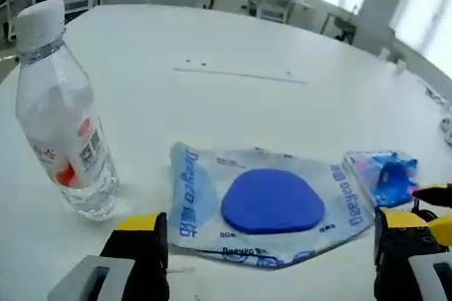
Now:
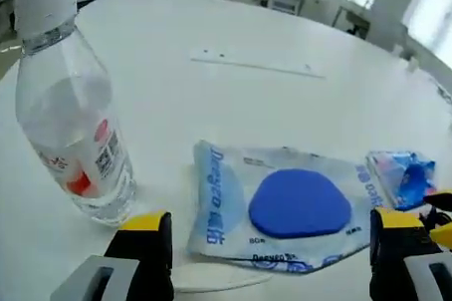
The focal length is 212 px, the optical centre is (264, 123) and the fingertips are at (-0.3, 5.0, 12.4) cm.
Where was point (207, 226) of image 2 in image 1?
[180, 220]
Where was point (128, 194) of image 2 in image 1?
[111, 189]
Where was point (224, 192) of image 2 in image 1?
[197, 190]
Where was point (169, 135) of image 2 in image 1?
[150, 139]
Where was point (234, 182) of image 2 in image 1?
[207, 181]
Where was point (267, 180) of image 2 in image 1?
[239, 179]
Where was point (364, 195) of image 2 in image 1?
[339, 194]
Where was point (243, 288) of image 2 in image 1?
[214, 280]
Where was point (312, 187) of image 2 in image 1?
[284, 186]
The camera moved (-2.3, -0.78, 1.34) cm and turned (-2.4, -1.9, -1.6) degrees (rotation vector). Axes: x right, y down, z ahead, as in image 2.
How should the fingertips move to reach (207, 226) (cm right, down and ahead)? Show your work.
Match in image 1: (180, 220)
Lens distortion: too large to triangulate
Depth by eye ≈ 14.8 cm
Right of the camera ≈ -4.5 cm
Down from the camera ≈ 8.0 cm
From the fingertips = (right, down, depth) − fingertips = (-4.5, 8.0, 14.8) − (-0.3, 5.0, 12.4) = (-4.2, 3.0, 2.4) cm
If I closed now, would that point be between the fingertips? no
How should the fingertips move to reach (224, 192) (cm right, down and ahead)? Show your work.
Match in image 1: (197, 190)
Lens distortion: too large to triangulate
Depth by eye ≈ 17.9 cm
Right of the camera ≈ -3.6 cm
Down from the camera ≈ 6.1 cm
From the fingertips = (right, down, depth) − fingertips = (-3.6, 6.1, 17.9) − (-0.3, 5.0, 12.4) = (-3.3, 1.1, 5.5) cm
If I closed now, would that point be between the fingertips? no
